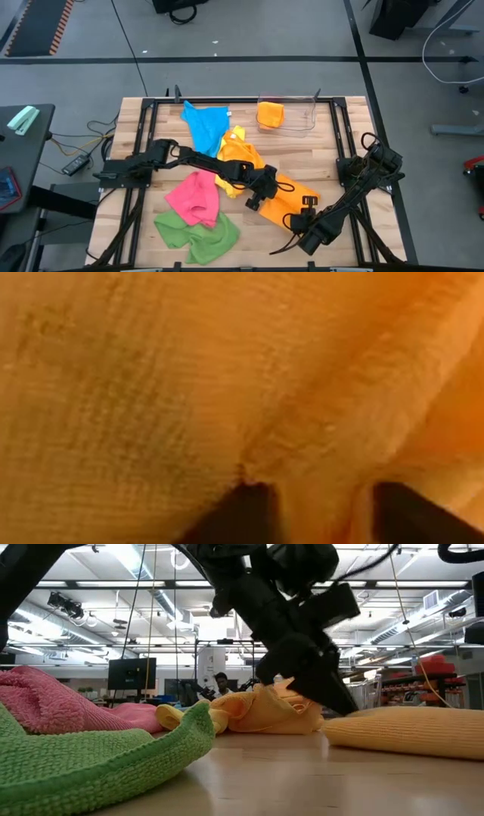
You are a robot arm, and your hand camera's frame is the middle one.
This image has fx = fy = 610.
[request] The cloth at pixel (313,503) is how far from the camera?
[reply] 0.111 m.
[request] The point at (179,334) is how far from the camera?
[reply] 0.100 m.
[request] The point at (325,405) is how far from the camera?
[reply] 0.108 m.
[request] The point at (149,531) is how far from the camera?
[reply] 0.108 m.
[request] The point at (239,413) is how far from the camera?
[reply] 0.105 m.
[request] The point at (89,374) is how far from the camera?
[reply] 0.098 m.
